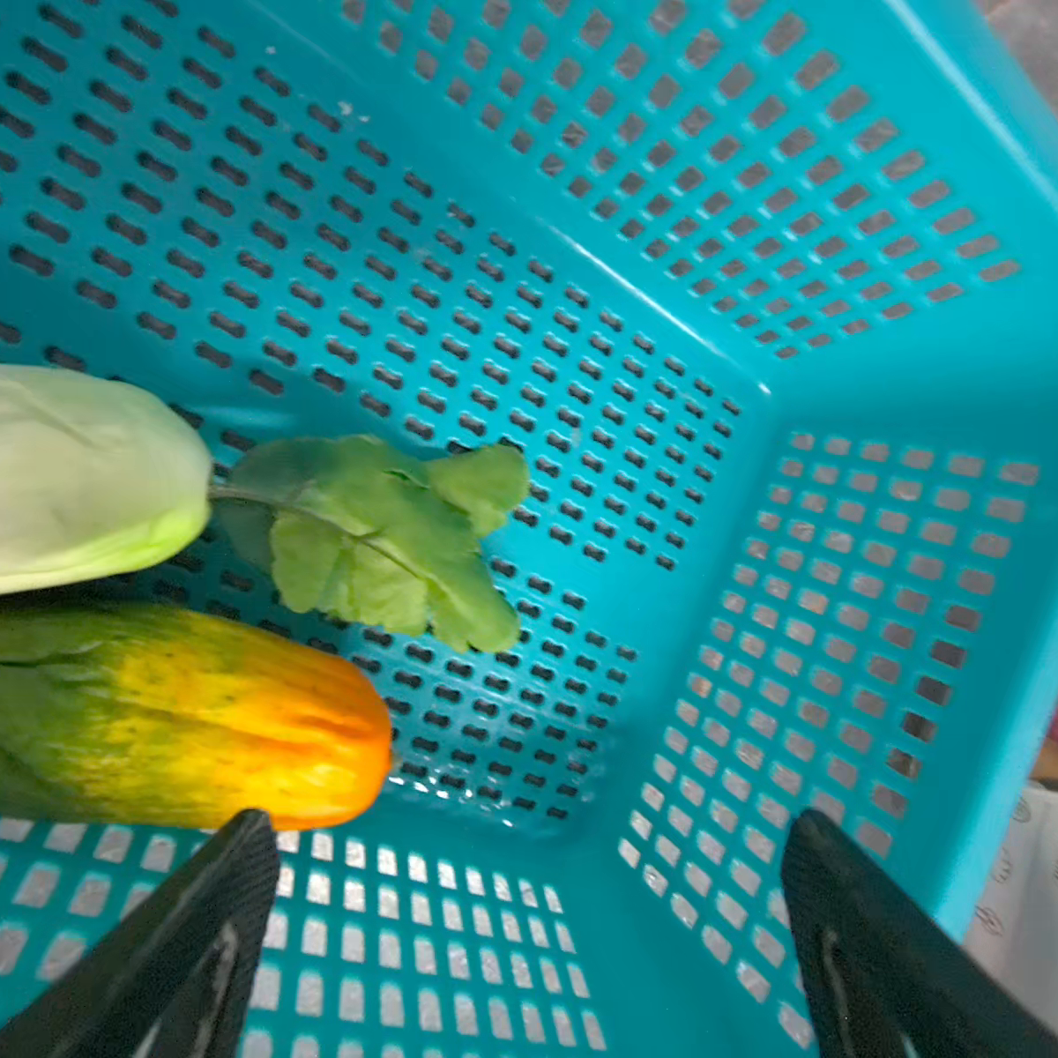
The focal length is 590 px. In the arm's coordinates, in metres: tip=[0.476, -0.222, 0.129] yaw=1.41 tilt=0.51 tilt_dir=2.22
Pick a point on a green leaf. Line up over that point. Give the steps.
Green leaf: pixel (366, 553)
Going straight down, the gripper lands at: (399, 639)
Gap right in the image ~ -0.012 m
Gap up in the image ~ 0.032 m
Image right, in the arm's axes = (cos(yaw), sin(yaw)) = (cos(1.41), sin(1.41)) = (0.160, 0.987)
Image up, in the arm's axes = (-sin(yaw), cos(yaw)) = (-0.987, 0.160)
Move = gap right * image right + gap up * image up = -0.012 * (0.160, 0.987) + 0.032 * (-0.987, 0.160) = (-0.034, -0.007) m
New position = tip + move = (0.476, -0.222) + (-0.034, -0.007) = (0.442, -0.229) m
Distance to move = sqrt((-0.034)**2 + (-0.007)**2) = 0.035 m
Lined up to begin with (within 0.02 m)? 0.035 >= 0.02, so no
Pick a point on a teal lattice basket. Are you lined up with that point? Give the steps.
Teal lattice basket: pixel (741, 251)
Going straight down, the gripper lands at: (399, 639)
Gap right in the image ~ 0.101 m
Gap up in the image ~ 0.116 m
Image right, in the arm's axes = (cos(yaw), sin(yaw)) = (cos(1.41), sin(1.41)) = (0.160, 0.987)
Image up, in the arm's axes = (-sin(yaw), cos(yaw)) = (-0.987, 0.160)
Move = gap right * image right + gap up * image up = 0.101 * (0.160, 0.987) + 0.116 * (-0.987, 0.160) = (-0.098, 0.118) m
New position = tip + move = (0.476, -0.222) + (-0.098, 0.118) = (0.378, -0.104) m
Distance to move = sqrt((-0.098)**2 + 0.118**2) = 0.153 m
Lined up (within 0.02 m)? 0.153 >= 0.02, so no
